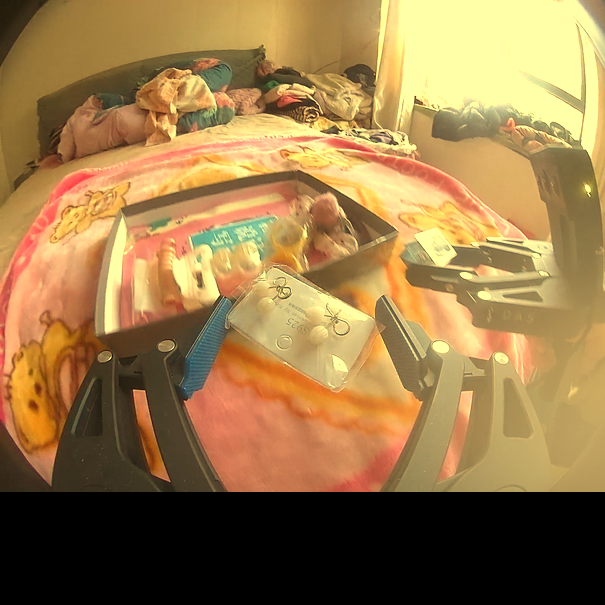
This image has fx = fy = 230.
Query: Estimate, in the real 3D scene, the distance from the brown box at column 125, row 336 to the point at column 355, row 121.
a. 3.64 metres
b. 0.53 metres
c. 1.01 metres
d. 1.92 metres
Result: d
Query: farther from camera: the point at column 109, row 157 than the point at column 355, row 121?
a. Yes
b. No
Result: b
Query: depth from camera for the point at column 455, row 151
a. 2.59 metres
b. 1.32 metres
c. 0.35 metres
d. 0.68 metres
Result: b
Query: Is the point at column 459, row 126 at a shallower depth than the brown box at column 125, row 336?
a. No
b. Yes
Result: a
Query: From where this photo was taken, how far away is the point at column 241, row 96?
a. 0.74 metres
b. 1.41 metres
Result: b
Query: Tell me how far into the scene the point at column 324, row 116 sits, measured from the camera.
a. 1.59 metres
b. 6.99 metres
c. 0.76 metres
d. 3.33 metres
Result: a
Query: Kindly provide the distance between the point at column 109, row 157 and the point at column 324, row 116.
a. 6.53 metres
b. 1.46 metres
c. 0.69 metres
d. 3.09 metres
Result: b
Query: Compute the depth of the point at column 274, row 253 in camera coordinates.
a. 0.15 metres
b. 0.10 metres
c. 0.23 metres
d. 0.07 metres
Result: c
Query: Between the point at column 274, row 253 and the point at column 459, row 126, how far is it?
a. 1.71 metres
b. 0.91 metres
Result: a
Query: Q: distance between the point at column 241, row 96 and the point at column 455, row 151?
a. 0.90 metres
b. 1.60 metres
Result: b
